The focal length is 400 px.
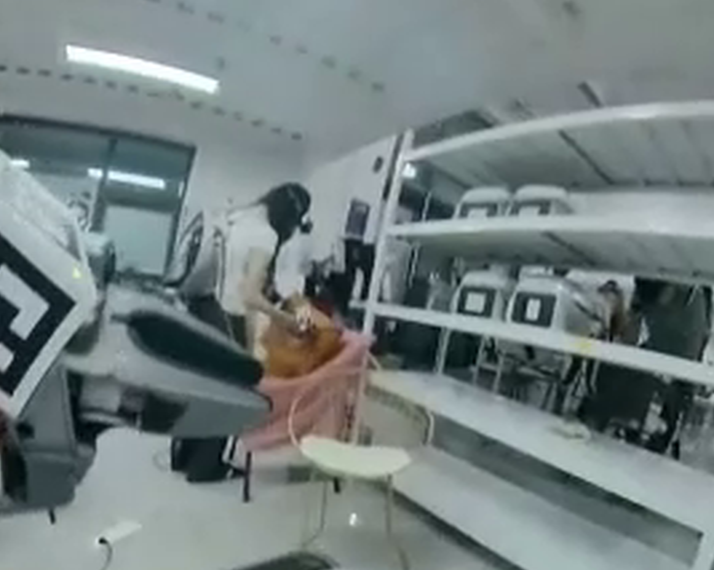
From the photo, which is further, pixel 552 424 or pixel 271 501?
pixel 271 501

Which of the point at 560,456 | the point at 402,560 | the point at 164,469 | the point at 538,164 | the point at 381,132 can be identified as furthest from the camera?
the point at 381,132

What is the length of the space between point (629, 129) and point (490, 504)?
5.854 feet

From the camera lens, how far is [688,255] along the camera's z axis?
116.7cm

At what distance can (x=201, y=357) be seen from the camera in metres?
0.290

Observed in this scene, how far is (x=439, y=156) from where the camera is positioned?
2234 mm

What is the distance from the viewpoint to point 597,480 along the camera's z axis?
1044 mm

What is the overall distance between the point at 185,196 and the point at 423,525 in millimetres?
4425

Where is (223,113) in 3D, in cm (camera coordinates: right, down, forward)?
(-153.3, -191.1, 492.0)

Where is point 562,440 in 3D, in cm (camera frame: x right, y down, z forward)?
(78.6, 58.4, 135.8)

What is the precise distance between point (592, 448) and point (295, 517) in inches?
57.05

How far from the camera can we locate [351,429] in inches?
94.12

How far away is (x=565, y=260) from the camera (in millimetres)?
1881

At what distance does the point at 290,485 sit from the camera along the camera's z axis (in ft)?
7.152

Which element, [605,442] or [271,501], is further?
[271,501]

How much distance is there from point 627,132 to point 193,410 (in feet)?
5.610

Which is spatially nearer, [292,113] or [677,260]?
[677,260]

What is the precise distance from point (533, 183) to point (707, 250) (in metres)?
1.222

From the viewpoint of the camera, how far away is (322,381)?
2.156 meters

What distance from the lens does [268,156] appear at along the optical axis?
17.425 feet

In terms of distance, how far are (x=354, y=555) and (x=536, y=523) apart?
85.1cm

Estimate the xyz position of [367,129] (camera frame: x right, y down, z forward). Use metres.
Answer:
(0.048, -1.578, 4.436)

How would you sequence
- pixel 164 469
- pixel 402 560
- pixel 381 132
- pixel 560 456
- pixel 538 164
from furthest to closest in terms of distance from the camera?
pixel 381 132, pixel 164 469, pixel 538 164, pixel 402 560, pixel 560 456
